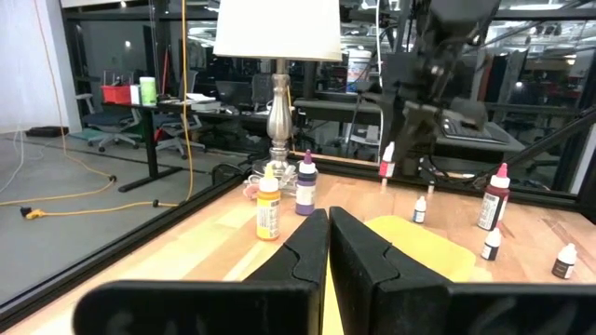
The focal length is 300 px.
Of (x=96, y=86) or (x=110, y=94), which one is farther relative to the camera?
(x=96, y=86)

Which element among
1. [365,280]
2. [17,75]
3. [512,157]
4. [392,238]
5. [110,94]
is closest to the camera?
[365,280]

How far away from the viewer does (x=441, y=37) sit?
35.0 centimetres

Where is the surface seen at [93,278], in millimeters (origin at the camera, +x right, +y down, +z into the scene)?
(-249, 130, 358)

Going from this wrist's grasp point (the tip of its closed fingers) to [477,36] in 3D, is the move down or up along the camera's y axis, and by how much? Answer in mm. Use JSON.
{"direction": "up", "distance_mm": 171}

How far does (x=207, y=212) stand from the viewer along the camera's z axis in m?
0.553

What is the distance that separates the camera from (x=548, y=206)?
2.085 feet

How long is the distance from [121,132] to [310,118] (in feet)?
8.979

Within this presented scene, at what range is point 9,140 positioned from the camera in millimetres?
3317

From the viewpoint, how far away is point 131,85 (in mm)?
2054

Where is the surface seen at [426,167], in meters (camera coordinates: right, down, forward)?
(0.312, -0.007, 0.743)

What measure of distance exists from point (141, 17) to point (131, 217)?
2.088 meters

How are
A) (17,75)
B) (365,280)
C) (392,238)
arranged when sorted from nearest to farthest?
(365,280) < (392,238) < (17,75)

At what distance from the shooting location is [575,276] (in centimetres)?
41.1

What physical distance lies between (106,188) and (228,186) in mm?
2094

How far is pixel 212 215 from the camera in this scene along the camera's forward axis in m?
0.542

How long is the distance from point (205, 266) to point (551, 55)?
9.967 ft

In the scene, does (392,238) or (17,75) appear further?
(17,75)

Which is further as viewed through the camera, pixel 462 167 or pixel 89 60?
pixel 89 60

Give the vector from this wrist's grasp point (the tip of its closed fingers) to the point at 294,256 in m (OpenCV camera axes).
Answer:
(-0.011, 0.000, -0.042)

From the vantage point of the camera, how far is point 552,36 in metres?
2.302

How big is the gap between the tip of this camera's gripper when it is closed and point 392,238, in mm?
319

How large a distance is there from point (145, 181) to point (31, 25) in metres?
1.967

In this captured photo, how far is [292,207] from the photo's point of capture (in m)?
0.592

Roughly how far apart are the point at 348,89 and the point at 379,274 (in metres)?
1.277

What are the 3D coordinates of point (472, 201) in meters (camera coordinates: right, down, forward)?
(0.379, 0.068, 0.660)

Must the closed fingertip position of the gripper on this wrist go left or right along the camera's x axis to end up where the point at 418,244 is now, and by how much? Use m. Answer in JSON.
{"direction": "right", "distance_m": 0.140}
